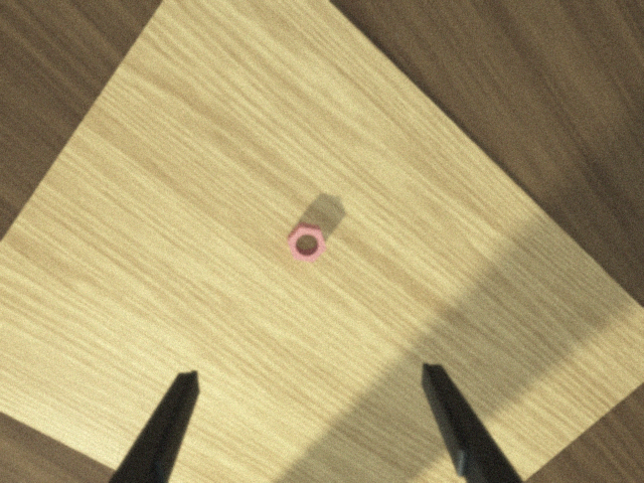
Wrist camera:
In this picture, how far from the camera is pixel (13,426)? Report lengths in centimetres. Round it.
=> About 24 cm
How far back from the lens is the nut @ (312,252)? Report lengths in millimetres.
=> About 210 mm
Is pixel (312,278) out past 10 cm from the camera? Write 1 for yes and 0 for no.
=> 1
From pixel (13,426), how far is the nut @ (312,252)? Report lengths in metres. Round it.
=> About 0.19 m
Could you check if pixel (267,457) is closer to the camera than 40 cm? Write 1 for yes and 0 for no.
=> 1
